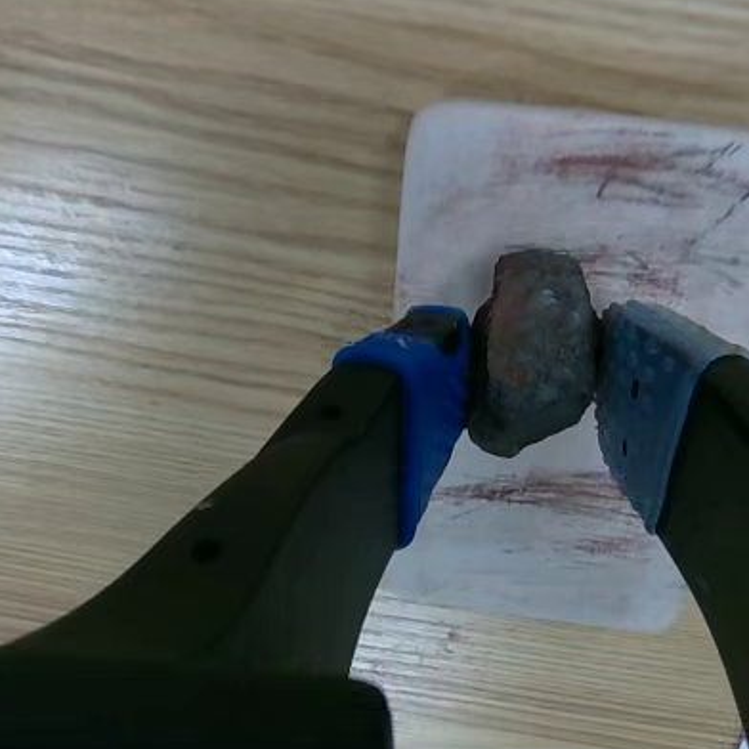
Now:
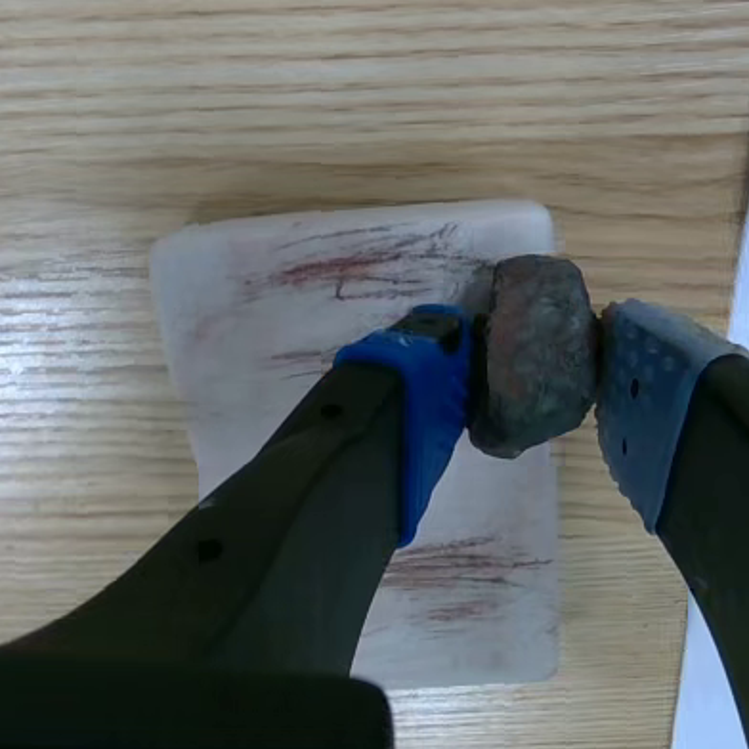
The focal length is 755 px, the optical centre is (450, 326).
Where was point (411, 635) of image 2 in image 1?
[551, 561]
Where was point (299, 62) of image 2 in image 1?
out of view
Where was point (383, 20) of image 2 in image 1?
out of view
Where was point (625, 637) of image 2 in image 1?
hidden
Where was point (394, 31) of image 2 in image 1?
out of view
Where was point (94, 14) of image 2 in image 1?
out of view
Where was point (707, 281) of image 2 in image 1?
out of view
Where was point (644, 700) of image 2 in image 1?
hidden
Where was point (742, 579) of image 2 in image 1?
on the gripper
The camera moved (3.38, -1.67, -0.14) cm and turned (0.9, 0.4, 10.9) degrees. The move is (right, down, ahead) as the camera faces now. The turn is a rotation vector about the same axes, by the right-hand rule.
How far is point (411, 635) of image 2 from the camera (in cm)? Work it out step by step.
Match in image 1: (551, 561)
Lens distortion: small
With the camera's turn undone = (551, 561) rotated by (-0.9, -0.4, -10.9) degrees = (590, 551)
Shift in x = 590 − 411 = 179 px
Pixels from centre = 590 − 450 = 140 px
Depth = (focal length × move right − pixels from centre × move ahead) ÷ shift = (755 × 3.38 − 140 × (-0.14)) ÷ 179 = (2551.9 − (-19.6)) ÷ 179 = 2571.5 ÷ 179 = 14.4 cm
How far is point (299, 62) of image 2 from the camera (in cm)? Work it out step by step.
Match in image 1: out of view, so can't triangulate
Depth by eye ≈ 11.1 cm
